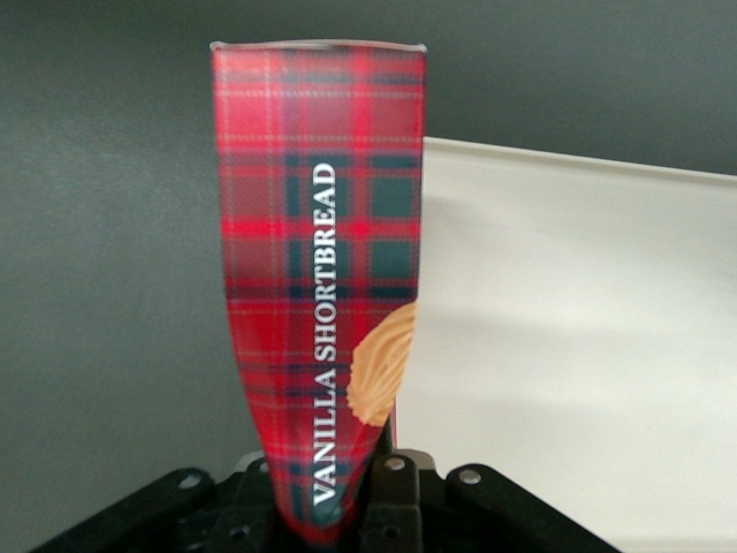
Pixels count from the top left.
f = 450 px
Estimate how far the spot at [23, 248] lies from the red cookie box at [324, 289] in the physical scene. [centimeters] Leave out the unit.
24.6
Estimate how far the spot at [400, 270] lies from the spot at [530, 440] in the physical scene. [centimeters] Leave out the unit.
25.0
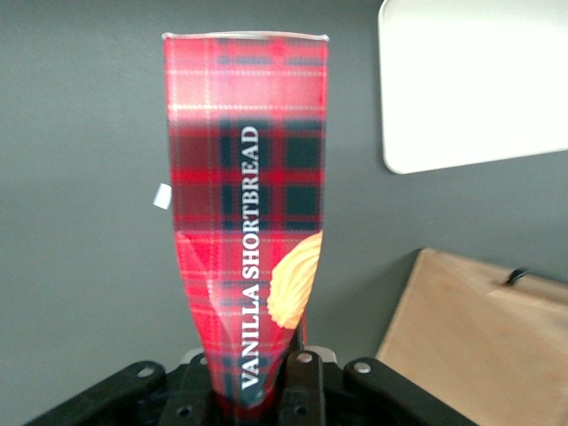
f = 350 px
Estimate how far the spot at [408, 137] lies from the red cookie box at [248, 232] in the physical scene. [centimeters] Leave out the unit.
51.3
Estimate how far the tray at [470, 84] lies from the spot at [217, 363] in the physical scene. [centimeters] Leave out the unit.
59.2
